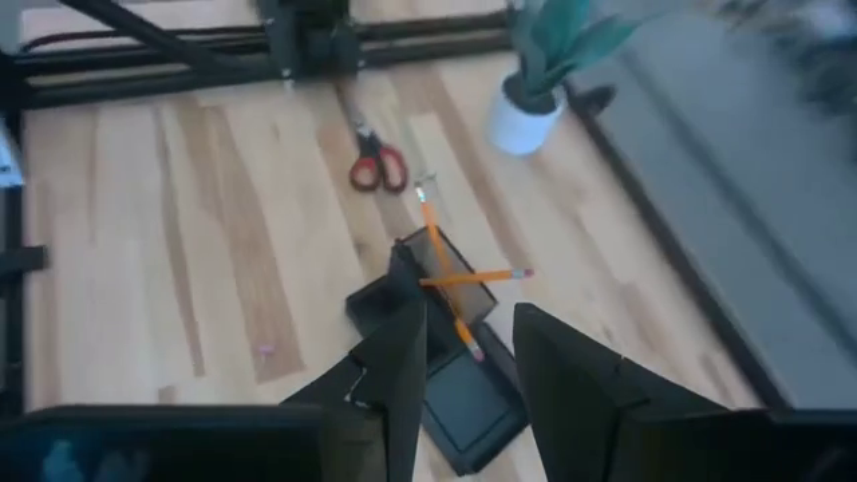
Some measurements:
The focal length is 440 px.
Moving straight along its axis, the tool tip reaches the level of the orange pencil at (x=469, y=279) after 27.4 centimeters.
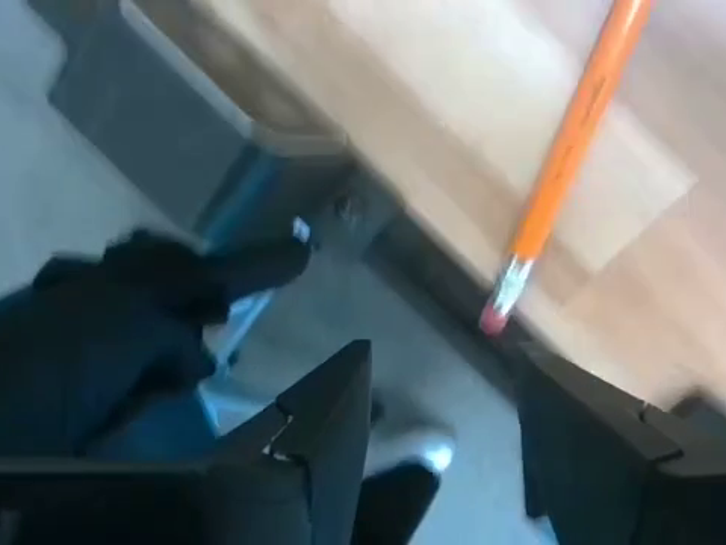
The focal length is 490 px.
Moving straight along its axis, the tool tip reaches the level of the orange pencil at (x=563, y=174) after 3.1 centimeters.
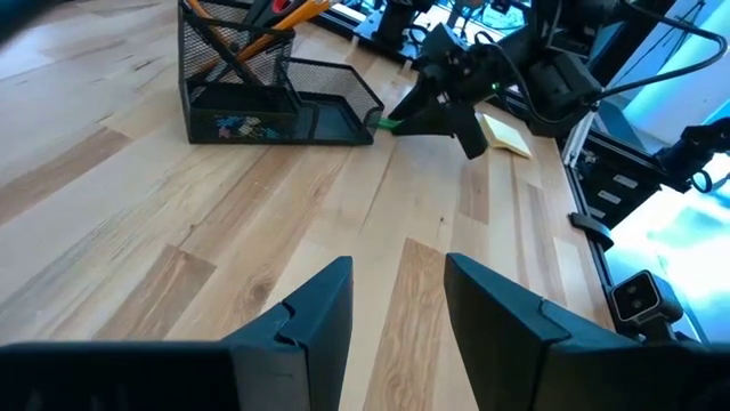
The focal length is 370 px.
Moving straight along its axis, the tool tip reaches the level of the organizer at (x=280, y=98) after 34.0 centimeters.
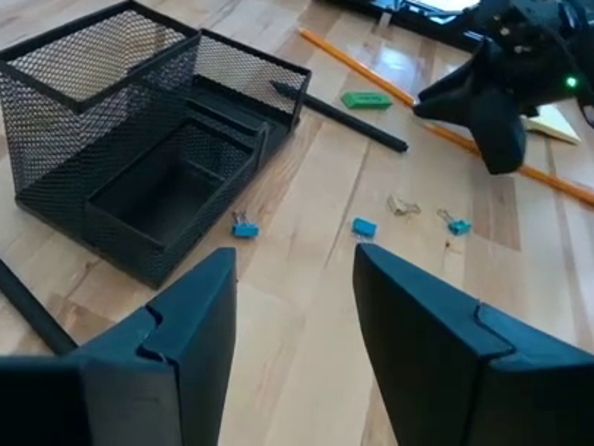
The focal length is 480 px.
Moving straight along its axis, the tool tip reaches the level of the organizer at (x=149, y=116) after 17.8 centimeters.
